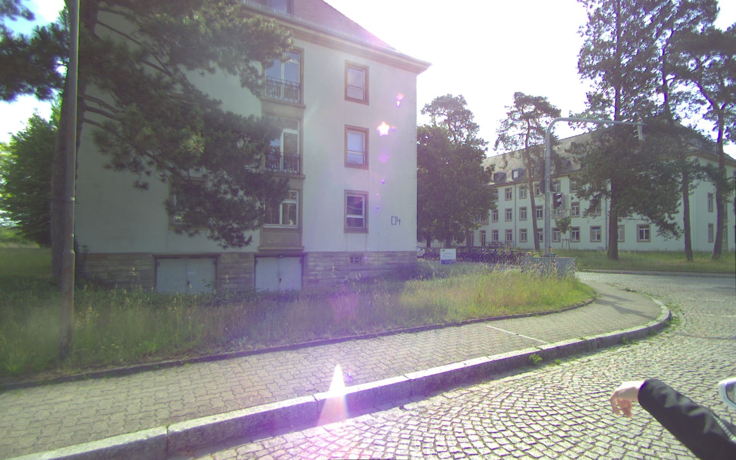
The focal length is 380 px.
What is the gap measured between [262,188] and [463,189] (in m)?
24.0

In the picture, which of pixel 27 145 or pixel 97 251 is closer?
pixel 97 251

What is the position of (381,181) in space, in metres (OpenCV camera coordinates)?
(0.60, -2.86, 21.78)

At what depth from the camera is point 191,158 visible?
307 inches

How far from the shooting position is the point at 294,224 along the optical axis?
19.2 m

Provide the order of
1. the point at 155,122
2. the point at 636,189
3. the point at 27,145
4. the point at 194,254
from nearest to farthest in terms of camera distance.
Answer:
the point at 155,122 < the point at 194,254 < the point at 636,189 < the point at 27,145

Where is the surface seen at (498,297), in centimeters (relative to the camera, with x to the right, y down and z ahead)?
(283, 139, 840)

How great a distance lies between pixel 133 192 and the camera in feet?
50.9

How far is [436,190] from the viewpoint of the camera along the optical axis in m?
35.1

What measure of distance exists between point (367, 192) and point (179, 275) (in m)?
10.3

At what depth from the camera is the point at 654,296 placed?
36.6ft

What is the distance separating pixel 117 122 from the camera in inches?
272

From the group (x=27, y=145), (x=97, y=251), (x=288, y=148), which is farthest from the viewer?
(x=27, y=145)

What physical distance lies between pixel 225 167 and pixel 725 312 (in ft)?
42.6

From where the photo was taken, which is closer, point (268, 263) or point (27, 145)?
point (268, 263)

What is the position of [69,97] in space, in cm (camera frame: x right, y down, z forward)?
(-345, -149, 432)

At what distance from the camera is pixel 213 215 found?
10.2 meters

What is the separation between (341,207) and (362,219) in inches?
58.3

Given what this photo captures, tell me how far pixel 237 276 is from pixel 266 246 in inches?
73.9

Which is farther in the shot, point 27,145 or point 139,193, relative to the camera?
point 27,145

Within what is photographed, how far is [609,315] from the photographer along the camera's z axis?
770 centimetres

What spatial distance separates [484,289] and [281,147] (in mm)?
13578

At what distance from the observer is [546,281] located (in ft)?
36.3
